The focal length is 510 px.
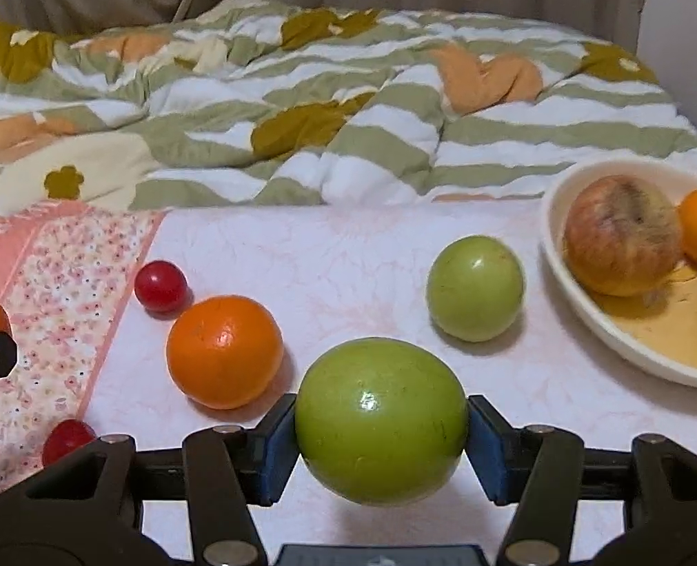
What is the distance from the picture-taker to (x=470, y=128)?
0.778m

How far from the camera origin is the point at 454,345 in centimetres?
27.2

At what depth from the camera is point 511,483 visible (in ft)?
0.312

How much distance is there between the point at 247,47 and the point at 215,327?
3.039 feet

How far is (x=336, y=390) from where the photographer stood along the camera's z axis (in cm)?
11.9

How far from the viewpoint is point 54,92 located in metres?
0.844

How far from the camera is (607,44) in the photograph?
1.028 meters

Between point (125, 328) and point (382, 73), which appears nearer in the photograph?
point (125, 328)

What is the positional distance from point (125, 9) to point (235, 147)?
2.641 feet

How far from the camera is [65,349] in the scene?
0.281 meters

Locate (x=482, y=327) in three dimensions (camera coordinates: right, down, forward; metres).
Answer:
(0.068, 0.022, 0.254)

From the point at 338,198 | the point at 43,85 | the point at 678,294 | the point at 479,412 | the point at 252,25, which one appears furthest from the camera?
the point at 252,25

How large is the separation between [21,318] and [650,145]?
853mm

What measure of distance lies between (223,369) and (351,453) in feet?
0.424

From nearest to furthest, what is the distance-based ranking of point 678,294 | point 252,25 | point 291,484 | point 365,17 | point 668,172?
1. point 291,484
2. point 678,294
3. point 668,172
4. point 252,25
5. point 365,17

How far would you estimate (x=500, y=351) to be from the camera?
0.268m

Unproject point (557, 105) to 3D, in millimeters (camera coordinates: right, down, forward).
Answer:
(358, -309, 804)

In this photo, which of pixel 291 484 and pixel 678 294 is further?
pixel 678 294

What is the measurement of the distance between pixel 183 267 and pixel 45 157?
0.569 m

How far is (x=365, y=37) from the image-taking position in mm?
1010

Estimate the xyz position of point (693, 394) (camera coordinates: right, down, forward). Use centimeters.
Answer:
(19.1, 6.3, 23.6)

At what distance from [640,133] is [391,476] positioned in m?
0.825

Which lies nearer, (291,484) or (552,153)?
(291,484)
